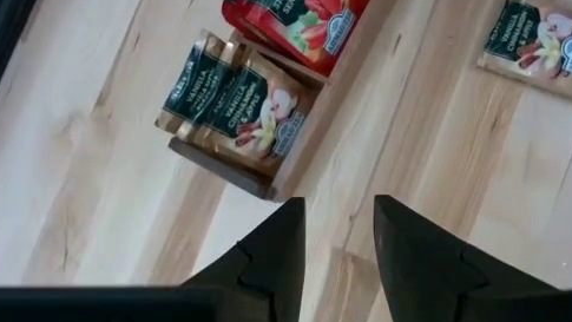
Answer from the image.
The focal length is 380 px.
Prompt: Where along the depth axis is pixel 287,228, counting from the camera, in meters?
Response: 0.084 m.

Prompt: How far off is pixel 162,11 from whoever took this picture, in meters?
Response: 0.317 m.

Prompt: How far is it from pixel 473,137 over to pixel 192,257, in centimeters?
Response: 22.3 cm.

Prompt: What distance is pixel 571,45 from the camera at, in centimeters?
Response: 24.8 cm.

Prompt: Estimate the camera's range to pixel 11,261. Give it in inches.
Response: 12.7 in.

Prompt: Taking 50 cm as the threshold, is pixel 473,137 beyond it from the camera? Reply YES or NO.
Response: NO.

